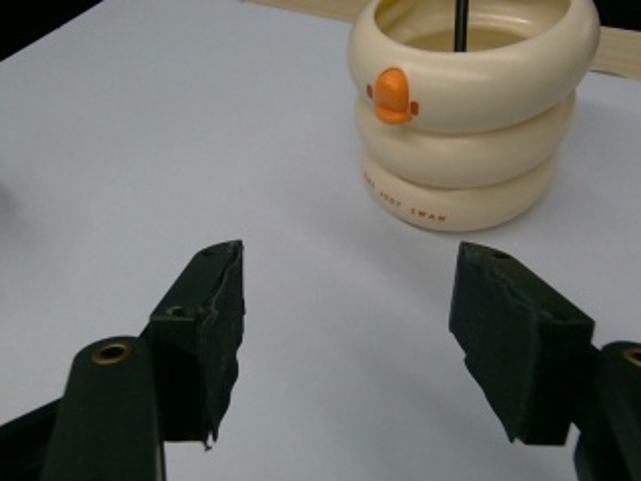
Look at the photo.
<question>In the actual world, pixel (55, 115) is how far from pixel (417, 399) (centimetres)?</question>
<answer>39.7 centimeters.</answer>
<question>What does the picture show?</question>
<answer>Two dark gripper fingers are spread apart above a pale tabletop, with a cream ringed container with an orange beak standing beyond them.</answer>
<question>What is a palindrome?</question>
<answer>A palindrome is a word or phrase that reads the same forwards and backwards, such as "level".</answer>
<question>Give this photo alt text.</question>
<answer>An open robot gripper over a white table with a cream, duck-faced container near the back.</answer>
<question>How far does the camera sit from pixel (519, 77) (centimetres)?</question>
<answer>16.3 centimeters.</answer>
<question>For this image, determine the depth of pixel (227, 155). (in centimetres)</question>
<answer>30.6 centimeters.</answer>
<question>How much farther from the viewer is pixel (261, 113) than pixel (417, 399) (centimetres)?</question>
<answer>14.6 centimeters.</answer>
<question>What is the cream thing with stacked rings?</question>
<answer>It is a round, open-topped container with a bird's face on it.</answer>
